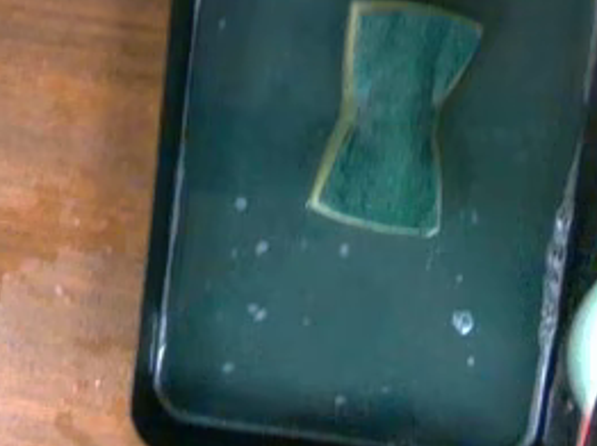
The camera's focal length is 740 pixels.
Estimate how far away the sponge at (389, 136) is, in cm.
32.4
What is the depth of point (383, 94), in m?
0.325
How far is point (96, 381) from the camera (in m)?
0.358
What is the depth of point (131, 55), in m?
0.339
